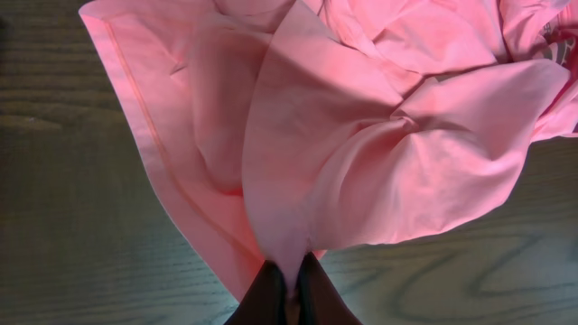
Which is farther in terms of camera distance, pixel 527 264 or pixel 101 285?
pixel 527 264

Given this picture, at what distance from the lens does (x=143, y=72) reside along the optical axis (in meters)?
0.257

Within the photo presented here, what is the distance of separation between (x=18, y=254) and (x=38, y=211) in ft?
0.129

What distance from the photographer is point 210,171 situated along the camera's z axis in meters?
0.264

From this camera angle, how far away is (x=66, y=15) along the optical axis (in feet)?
0.821

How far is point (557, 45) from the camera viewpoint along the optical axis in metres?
0.289

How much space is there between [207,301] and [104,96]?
20.9 cm

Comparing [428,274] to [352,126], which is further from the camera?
[428,274]

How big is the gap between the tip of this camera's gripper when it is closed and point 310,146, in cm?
17.4

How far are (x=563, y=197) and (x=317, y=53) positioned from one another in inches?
13.14

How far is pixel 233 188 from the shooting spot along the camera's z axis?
26.7 cm

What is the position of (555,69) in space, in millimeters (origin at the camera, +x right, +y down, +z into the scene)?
(254, -90, 279)

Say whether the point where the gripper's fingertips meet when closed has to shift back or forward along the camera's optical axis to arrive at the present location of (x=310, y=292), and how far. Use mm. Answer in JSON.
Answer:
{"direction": "back", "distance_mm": 27}

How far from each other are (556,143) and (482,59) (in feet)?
0.481

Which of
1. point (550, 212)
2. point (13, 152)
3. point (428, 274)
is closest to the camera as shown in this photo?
point (13, 152)

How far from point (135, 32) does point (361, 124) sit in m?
0.216

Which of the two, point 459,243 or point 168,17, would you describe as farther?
point 459,243

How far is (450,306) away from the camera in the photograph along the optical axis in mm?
319

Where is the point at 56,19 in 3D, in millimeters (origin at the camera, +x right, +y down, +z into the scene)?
(-202, -123, 249)

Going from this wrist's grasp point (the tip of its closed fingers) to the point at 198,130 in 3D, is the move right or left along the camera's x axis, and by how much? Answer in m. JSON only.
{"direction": "left", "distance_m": 0.082}

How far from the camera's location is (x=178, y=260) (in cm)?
27.1

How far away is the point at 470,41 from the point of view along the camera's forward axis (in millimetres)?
292

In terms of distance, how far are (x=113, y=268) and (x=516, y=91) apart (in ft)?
1.349

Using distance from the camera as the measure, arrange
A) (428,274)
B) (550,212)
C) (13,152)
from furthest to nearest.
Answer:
(550,212) > (428,274) > (13,152)

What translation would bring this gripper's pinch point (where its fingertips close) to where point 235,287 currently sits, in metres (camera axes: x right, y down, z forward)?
(-0.051, 0.081, 0.175)

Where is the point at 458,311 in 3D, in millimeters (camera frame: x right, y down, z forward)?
(185, 164, 321)

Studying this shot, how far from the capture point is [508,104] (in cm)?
27.9
